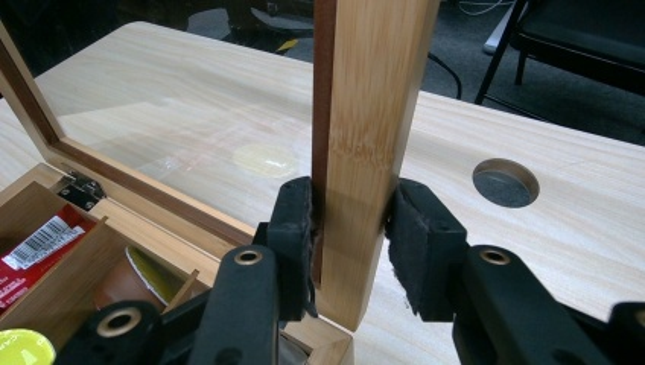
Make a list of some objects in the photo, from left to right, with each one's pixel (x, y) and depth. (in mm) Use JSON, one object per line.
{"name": "red packet", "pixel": [31, 259], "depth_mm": 186}
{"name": "black chair", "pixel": [597, 40], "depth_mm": 719}

